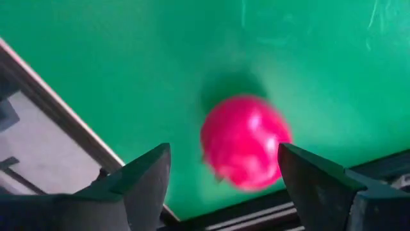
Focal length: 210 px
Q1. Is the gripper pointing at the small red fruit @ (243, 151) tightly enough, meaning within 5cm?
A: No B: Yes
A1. B

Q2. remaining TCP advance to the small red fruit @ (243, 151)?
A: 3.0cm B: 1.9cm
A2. A

